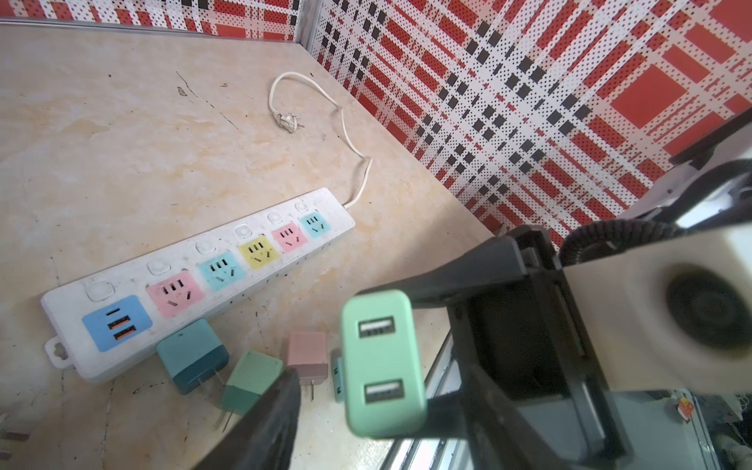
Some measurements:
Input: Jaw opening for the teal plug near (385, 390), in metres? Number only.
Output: 0.026
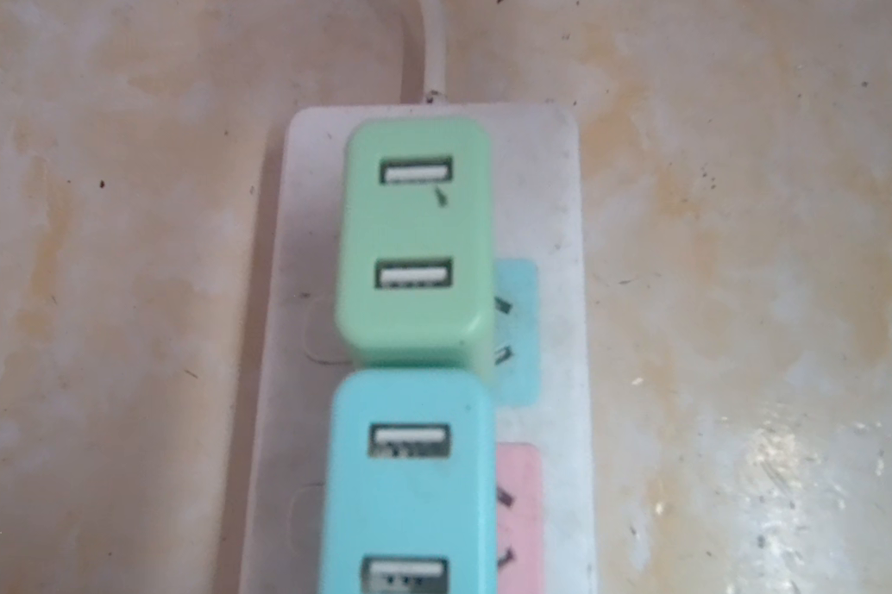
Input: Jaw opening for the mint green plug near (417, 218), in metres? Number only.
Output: 0.024
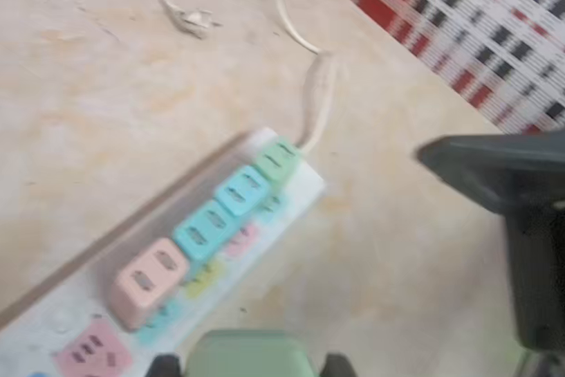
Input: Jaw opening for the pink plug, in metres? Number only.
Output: 0.030
